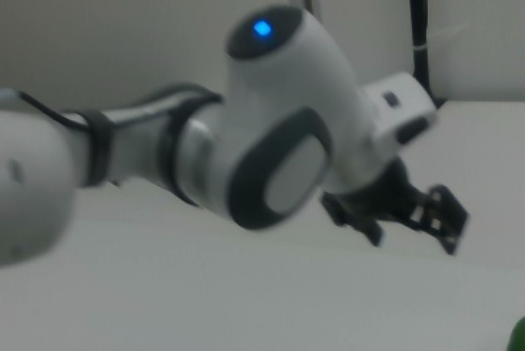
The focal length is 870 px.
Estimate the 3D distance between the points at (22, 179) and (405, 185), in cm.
42.0
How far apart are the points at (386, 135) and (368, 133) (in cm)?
2.0
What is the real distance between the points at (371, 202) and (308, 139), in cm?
15.2
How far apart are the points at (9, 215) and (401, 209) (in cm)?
44.6
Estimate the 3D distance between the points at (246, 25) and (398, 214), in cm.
26.4
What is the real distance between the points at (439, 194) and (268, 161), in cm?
22.7
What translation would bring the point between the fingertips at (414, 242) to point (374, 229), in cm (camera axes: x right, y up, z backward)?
-4.2, 1.5, -1.3
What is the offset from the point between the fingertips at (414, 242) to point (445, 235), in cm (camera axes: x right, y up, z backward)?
1.9, 0.4, 6.9
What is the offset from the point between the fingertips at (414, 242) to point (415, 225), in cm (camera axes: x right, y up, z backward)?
-1.4, 1.4, 7.7
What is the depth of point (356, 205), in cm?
84.9
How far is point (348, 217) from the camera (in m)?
0.958
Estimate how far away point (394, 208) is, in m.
0.880
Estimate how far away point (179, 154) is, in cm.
74.7
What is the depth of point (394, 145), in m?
0.796
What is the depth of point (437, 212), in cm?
85.1
